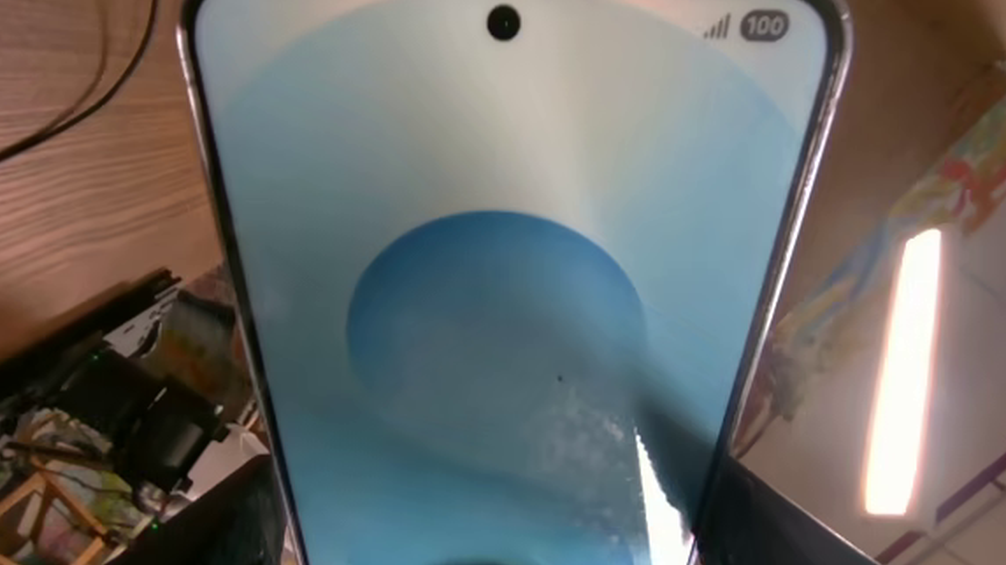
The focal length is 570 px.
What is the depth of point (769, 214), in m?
0.070
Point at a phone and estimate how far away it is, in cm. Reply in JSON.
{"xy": [513, 146], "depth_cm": 6.8}
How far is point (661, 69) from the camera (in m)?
0.064
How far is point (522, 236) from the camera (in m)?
0.073
